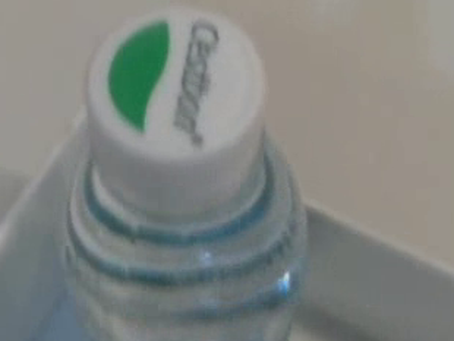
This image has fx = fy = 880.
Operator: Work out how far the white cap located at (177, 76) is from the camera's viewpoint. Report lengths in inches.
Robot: 6.5 in
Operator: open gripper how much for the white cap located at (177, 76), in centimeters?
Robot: 3.2 cm
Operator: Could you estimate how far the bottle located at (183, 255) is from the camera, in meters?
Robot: 0.192 m
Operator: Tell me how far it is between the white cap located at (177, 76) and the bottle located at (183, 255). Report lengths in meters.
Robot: 0.043 m
